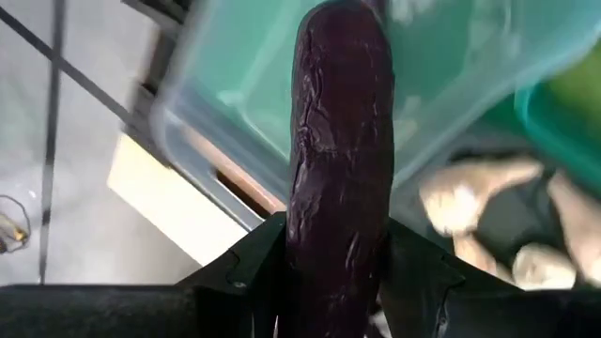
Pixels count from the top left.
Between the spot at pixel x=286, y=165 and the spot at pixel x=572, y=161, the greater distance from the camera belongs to the spot at pixel x=286, y=165.
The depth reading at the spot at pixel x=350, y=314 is 77mm.
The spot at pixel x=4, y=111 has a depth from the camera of 2098mm.
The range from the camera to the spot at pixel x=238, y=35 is 249mm.
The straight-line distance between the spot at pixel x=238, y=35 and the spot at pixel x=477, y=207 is 220mm.
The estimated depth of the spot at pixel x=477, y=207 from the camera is 194mm.
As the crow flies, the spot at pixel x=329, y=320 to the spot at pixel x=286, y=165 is 207mm.
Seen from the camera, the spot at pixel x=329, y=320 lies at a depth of 77mm.
